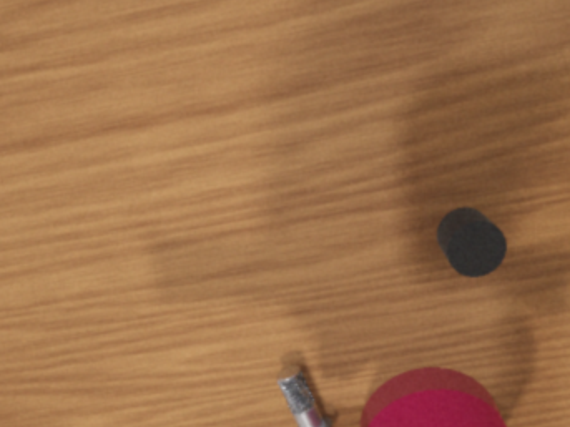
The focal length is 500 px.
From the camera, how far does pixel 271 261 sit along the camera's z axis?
176 mm

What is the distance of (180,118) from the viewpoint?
168 mm

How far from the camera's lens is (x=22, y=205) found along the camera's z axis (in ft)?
0.593

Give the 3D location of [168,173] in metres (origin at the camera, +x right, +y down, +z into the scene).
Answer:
(-0.038, -0.012, 0.173)

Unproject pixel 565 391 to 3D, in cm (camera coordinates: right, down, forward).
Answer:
(10.7, 6.8, 17.4)

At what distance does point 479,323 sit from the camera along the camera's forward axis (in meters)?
0.172

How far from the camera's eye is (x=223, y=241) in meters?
0.176

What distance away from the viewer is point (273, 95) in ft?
0.535

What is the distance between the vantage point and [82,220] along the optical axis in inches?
7.08

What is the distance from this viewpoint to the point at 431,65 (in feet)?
0.510

